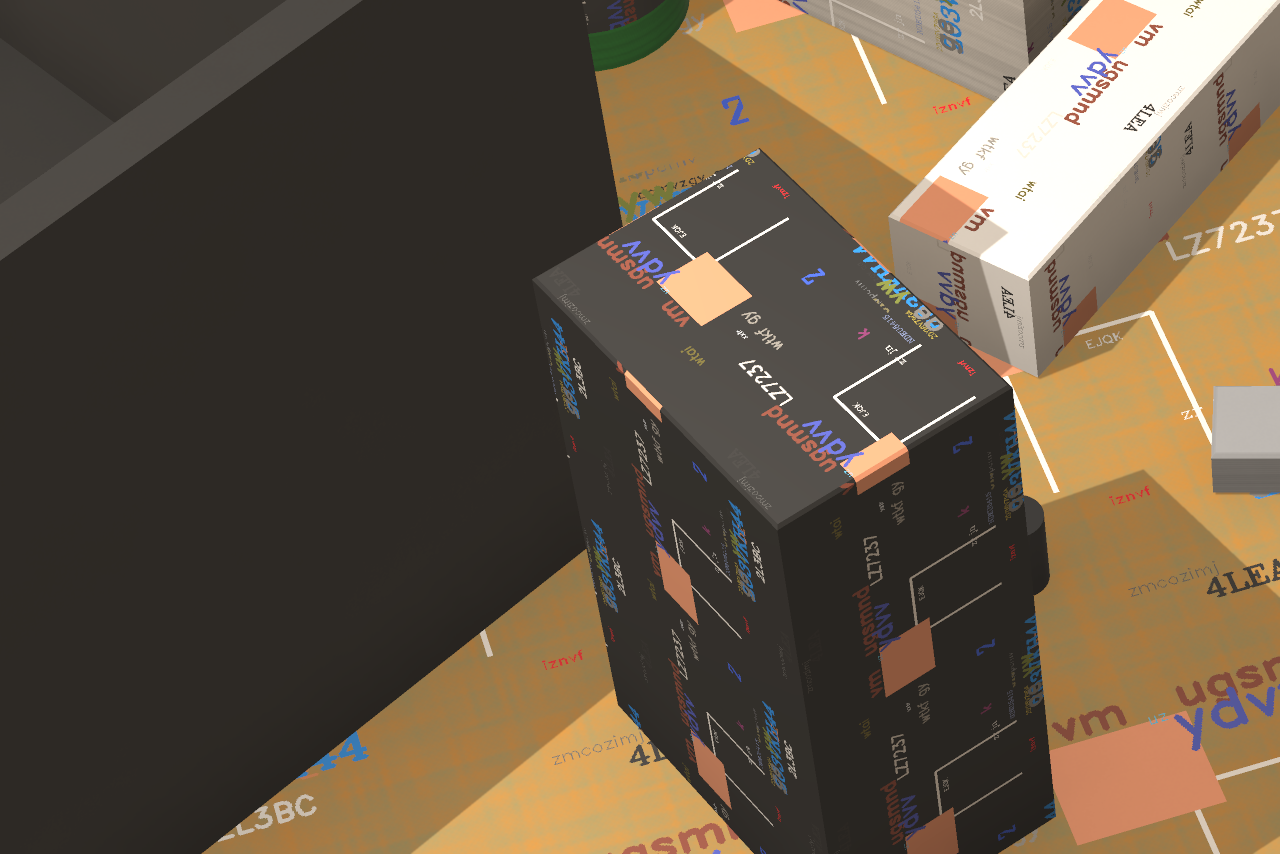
1. How much distance separates the camera from the box at pixel [801, 527]? (Unit: millimetres)
1111 millimeters.
2. Taking depth into account, what's the distance between the spot at [347, 732] and the box at pixel [801, 527]? (Unit: millimetres)
214 millimeters.
3. What's the camera's distance to the spot at [40, 368]? (Unit: millimetres)
1131 millimeters.
4. how far away is the spot at [40, 368] from the spot at [926, 731]
(Unit: millimetres)
224 millimeters.
5. Need depth of the spot at [927, 557] from the camera. (Unit: millimetres)
1145 millimeters.
6. distance from camera to the spot at [1081, 497]? (Unit: millimetres)
1310 millimeters.
7. Less than 800 millimeters between the lens and the spot at [926, 731]?
No.
8. So how far away from us is the spot at [648, 469] in this picture? (Unit: millimetres)
1163 millimeters.
